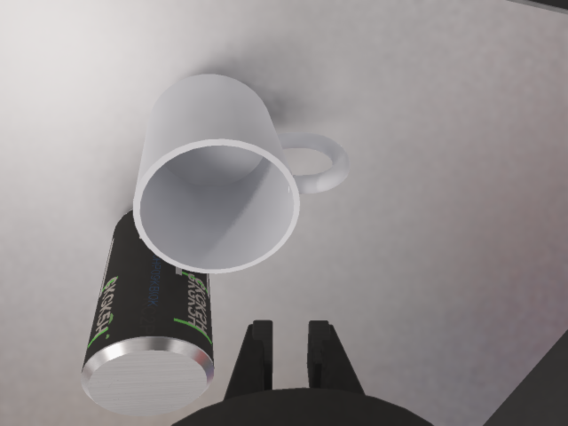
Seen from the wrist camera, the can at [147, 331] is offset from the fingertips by 67 mm left.
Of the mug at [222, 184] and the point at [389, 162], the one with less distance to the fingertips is the mug at [222, 184].
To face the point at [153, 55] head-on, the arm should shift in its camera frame up.
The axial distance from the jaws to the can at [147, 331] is 56 mm.
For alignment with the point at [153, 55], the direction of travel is left.
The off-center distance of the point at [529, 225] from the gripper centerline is 225 mm right.
